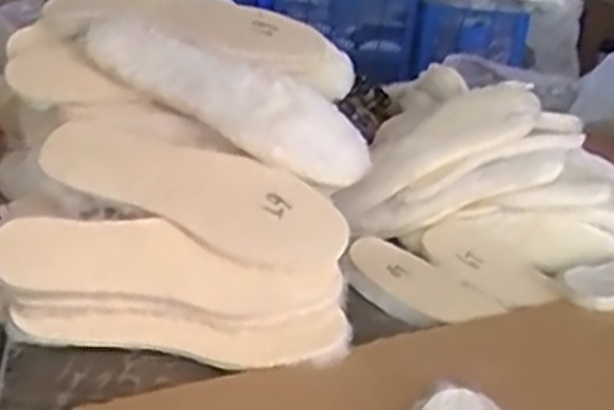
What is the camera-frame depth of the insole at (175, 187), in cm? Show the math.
Opposite edges: (49, 134), (345, 249)
Physical size across the view: about 28.3 cm
Size in the image = sqrt((345 - 49)^2 + (249 - 134)^2) = 318 px
Focal length: about 840 px
Depth = focal length * physical size / size in the image = 840 * 28.3 / 318 = 74.8 cm
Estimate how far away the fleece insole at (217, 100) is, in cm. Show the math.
Opposite edges: (84, 32), (370, 164)
Physical size across the view: about 29.6 cm
Size in the image = sqrt((370 - 84)^2 + (164 - 32)^2) = 315 px
Depth = focal length * physical size / size in the image = 840 * 29.6 / 315 = 78.9 cm
